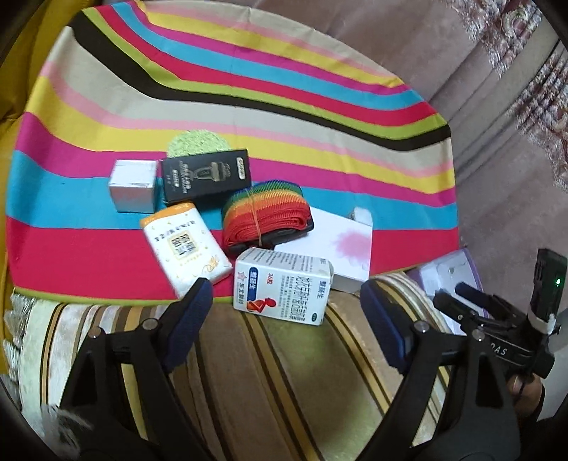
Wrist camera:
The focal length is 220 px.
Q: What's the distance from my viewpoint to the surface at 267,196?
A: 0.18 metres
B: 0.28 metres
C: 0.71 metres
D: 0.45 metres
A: A: 0.18 metres
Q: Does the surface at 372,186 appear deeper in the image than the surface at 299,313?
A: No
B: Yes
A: B: Yes
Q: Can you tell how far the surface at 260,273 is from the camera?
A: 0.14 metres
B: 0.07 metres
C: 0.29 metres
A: A: 0.14 metres
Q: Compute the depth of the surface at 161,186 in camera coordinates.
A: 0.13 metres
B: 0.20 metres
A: B: 0.20 metres
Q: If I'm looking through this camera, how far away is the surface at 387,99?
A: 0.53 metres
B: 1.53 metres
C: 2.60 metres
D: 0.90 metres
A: A: 0.53 metres
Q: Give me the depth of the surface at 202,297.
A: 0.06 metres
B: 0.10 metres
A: B: 0.10 metres
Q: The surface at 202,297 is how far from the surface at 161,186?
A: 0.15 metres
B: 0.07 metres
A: A: 0.15 metres
